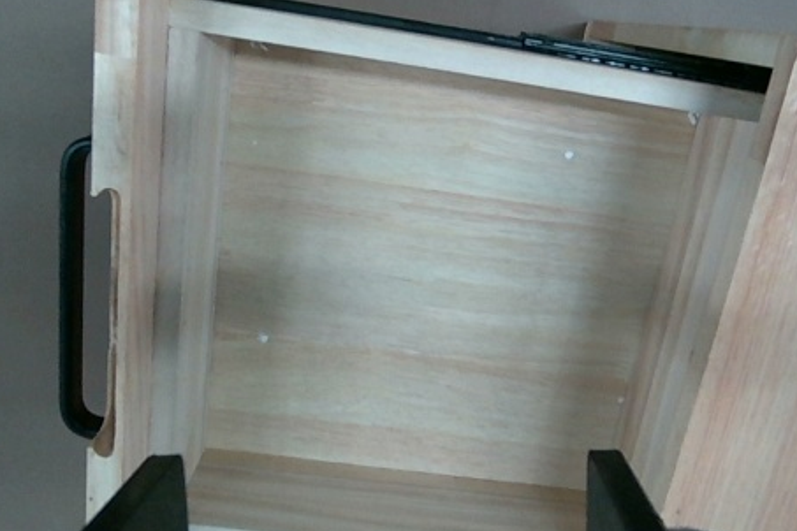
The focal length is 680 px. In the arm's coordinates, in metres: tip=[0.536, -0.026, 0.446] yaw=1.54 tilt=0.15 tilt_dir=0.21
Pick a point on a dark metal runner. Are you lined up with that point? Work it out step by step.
Dark metal runner: at (498, 41)
Where the gripper would land: (394, 180)
Gap right in the picture ≈ 0.052 m
Gap up in the picture ≈ 0.079 m
Picture right, in the arm's axes = (cos(yaw), sin(yaw)) = (cos(1.54), sin(1.54)) = (0.031, 1.000)
Picture up, in the arm's axes = (-sin(yaw), cos(yaw)) = (-1.000, 0.031)
Move = gap right × picture right + gap up × picture up = 0.052 × (0.031, 1.000) + 0.079 × (-1.000, 0.031) = (-0.077, 0.054) m
New position = tip + move = (0.536, -0.026) + (-0.077, 0.054) = (0.459, 0.028) m
Distance to move = √((-0.077)² + 0.054²) = 0.094 m
Lined up (within 0.02 m)? 0.094 ≥ 0.02, so no
